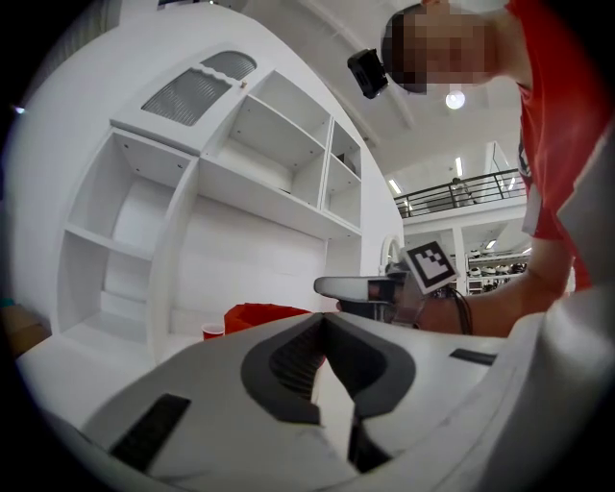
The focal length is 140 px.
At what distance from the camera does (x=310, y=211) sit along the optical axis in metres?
0.495

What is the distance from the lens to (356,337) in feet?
0.229

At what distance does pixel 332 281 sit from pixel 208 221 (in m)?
0.492

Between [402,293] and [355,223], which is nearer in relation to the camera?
[402,293]

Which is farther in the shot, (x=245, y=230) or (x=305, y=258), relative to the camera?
(x=305, y=258)

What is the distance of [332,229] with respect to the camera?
627 millimetres

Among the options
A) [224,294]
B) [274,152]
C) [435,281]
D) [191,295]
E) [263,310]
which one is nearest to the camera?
[435,281]

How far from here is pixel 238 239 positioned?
519mm

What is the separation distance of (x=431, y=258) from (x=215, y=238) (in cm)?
58.4

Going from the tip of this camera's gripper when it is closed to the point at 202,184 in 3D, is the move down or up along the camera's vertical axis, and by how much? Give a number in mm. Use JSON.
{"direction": "up", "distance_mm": 243}

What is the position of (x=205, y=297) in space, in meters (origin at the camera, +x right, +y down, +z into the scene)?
(-0.373, 0.182, 0.422)

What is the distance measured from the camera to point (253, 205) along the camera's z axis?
0.486m

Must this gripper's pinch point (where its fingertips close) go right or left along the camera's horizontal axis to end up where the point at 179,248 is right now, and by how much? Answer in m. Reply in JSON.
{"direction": "left", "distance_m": 0.419}

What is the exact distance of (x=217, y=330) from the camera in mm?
350

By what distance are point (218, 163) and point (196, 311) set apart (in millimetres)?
474

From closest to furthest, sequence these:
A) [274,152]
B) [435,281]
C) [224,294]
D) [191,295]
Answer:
[435,281]
[191,295]
[224,294]
[274,152]

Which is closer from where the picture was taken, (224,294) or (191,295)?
(191,295)

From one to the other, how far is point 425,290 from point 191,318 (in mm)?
625

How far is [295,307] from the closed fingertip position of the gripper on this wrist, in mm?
608

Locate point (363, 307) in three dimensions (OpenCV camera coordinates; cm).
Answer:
(6.7, 8.0, 17.4)

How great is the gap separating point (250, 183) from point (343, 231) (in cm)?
42.2

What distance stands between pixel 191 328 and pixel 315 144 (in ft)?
2.760

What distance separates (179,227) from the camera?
301 mm

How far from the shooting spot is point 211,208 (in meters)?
0.456

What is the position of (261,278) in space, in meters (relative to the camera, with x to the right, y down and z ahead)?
(-0.207, 0.136, 0.569)

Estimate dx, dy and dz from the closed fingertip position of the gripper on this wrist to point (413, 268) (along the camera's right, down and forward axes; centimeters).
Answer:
(10.8, -2.7, 3.5)

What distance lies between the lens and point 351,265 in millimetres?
666
